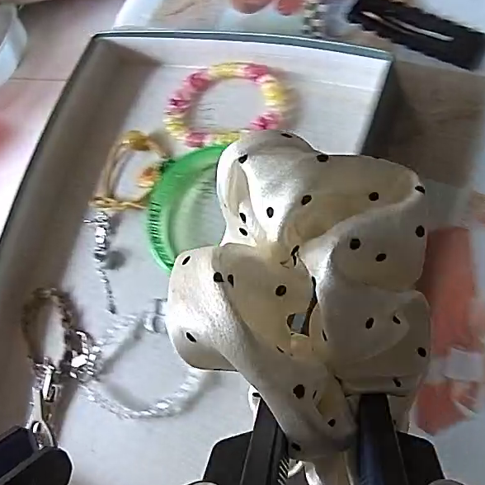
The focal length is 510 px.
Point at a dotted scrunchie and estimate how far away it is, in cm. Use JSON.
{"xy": [308, 275], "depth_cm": 10.6}
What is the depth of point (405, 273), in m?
0.108
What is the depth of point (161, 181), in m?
0.267
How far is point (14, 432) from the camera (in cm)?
18.0
